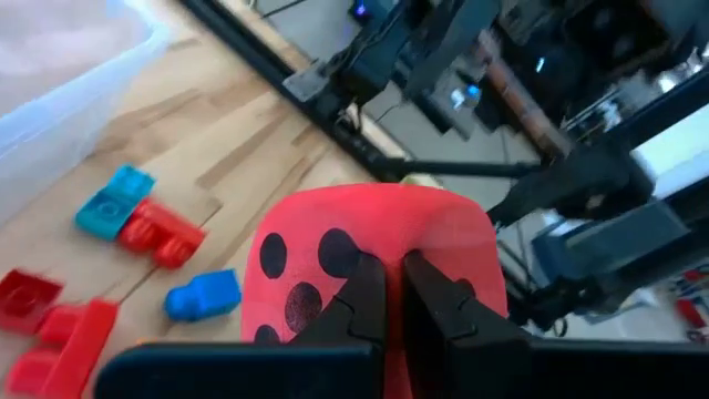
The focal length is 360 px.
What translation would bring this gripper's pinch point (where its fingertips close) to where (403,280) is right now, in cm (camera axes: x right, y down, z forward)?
(0.1, 0.0, -2.1)

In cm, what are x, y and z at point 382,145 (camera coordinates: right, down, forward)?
(5.1, -11.8, 73.9)

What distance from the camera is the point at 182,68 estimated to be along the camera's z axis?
499mm

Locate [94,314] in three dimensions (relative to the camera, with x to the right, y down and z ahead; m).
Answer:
(-0.182, 0.077, 0.245)

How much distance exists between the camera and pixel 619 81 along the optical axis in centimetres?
19.8

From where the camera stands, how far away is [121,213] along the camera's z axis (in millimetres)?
309

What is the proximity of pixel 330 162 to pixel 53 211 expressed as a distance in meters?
0.382

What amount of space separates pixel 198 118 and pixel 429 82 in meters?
0.372

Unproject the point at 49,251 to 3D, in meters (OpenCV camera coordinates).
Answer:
(-0.240, 0.037, 0.276)

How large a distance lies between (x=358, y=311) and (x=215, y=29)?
66.3 cm

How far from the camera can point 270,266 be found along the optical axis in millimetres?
126

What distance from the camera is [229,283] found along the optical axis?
32.5cm

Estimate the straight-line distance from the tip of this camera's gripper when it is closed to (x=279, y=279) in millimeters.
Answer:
40

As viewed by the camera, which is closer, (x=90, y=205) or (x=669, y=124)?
(x=90, y=205)

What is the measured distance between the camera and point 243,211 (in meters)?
0.424

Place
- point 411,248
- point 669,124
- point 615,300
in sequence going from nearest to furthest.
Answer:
point 411,248 < point 669,124 < point 615,300

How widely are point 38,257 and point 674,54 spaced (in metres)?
0.423

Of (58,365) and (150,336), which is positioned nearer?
(58,365)

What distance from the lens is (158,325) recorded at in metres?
0.296

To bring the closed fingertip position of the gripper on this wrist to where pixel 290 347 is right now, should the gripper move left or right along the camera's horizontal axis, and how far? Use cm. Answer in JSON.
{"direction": "left", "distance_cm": 1.7}

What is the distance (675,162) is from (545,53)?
4.343 m

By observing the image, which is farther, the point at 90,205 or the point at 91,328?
the point at 90,205

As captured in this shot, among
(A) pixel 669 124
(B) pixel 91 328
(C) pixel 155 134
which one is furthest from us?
(A) pixel 669 124

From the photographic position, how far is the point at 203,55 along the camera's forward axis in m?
0.546

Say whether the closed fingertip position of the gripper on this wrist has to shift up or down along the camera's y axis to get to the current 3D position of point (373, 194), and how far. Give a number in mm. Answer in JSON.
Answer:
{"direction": "up", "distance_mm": 22}

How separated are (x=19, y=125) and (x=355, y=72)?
1.477 feet

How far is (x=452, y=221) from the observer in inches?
4.62
